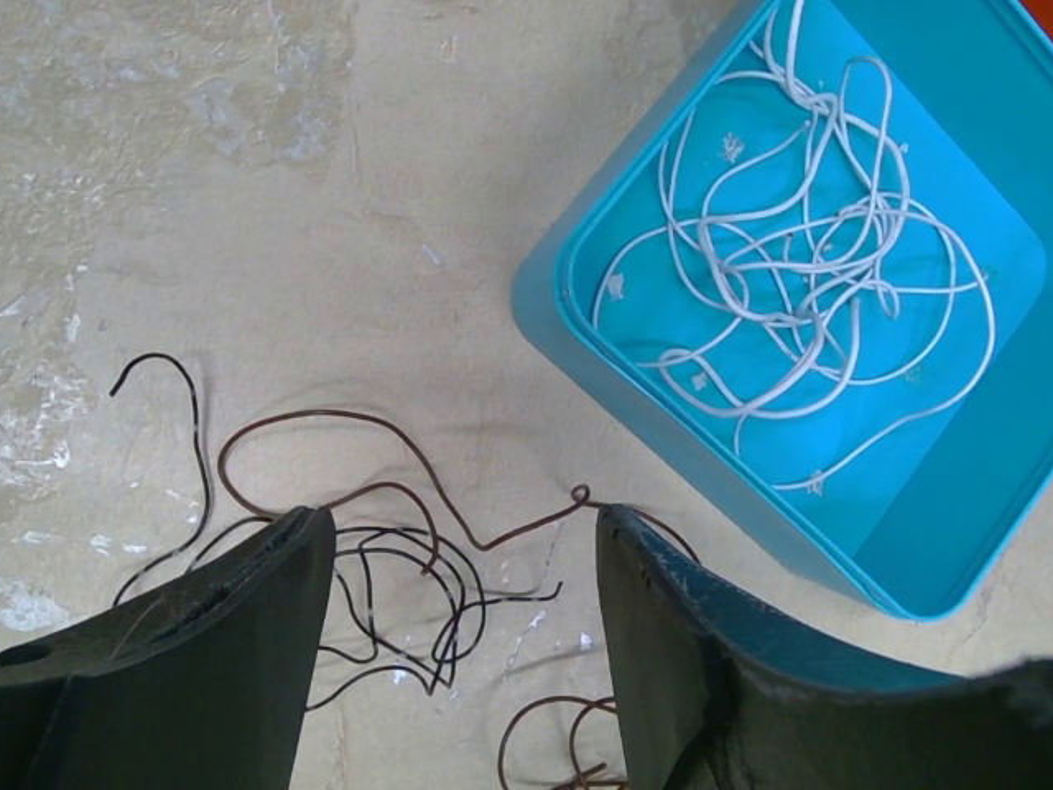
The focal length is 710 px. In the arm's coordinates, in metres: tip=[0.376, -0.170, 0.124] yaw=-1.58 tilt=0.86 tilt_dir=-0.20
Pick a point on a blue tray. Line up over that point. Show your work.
Blue tray: at (1034, 176)
Spot straight below the gripper: (409, 471)
Error right in the image ≈ 0.246 m
Error up in the image ≈ 0.118 m
Image right, in the arm's axes = (cos(yaw), sin(yaw)) = (cos(-1.58), sin(-1.58)) = (-0.009, -1.000)
Image up, in the arm's axes = (-sin(yaw), cos(yaw)) = (1.000, -0.009)
Move = error right × image right + error up × image up = 0.246 × (-0.009, -1.000) + 0.118 × (1.000, -0.009) = (0.116, -0.247) m
New position = tip + move = (0.376, -0.170) + (0.116, -0.247) = (0.492, -0.417) m
Distance to move = √(0.116² + (-0.247)²) = 0.273 m
Already lined up (within 0.02 m)? 0.273 ≥ 0.02, so no
